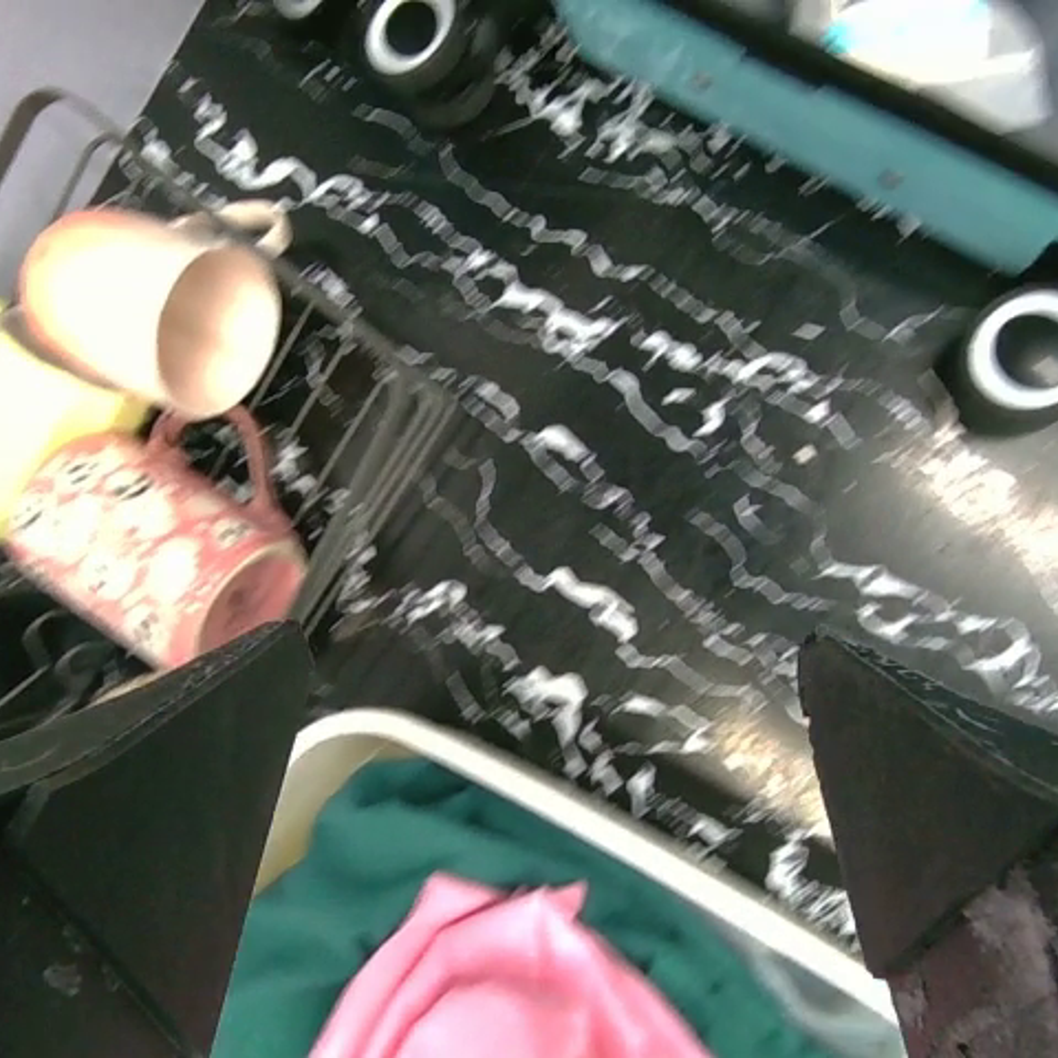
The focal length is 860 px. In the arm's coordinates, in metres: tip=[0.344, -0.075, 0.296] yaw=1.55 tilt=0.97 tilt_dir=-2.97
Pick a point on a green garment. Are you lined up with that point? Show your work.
Green garment: pixel (406, 821)
Where the gripper would land if lowered vertically: (703, 623)
Offset right in the image ≈ -0.106 m
Offset up in the image ≈ -0.079 m
Image right, in the arm's axes = (cos(yaw), sin(yaw)) = (cos(1.55), sin(1.55)) = (0.021, 1.000)
Image up, in the arm's axes = (-sin(yaw), cos(yaw)) = (-1.000, 0.021)
Move = offset right · image right + offset up · image up = -0.106 · (0.021, 1.000) + (-0.079) · (-1.000, 0.021) = (0.077, -0.108) m
New position = tip + move = (0.344, -0.075) + (0.077, -0.108) = (0.421, -0.183) m
Length of the move = √(0.077² + (-0.108)²) = 0.133 m
Lined up (within 0.02 m)? 0.133 ≥ 0.02, so no
